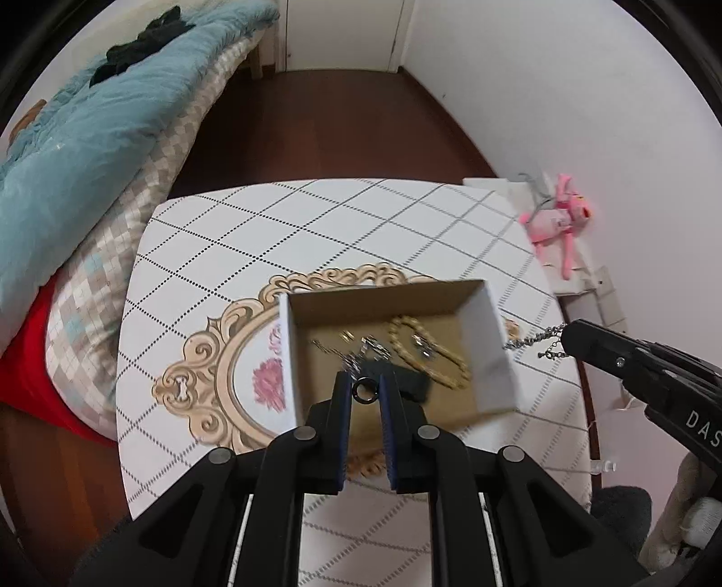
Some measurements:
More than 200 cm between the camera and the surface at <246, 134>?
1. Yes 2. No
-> 2.
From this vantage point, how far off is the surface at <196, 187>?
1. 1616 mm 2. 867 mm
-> 2.
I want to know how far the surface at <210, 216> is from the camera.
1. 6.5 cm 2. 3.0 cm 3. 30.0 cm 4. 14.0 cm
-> 3.
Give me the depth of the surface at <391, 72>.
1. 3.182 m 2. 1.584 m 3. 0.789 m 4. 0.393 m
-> 2.
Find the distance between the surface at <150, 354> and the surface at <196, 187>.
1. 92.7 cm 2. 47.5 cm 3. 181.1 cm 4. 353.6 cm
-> 1.
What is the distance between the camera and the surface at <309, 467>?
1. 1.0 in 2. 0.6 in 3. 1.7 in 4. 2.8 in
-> 4.
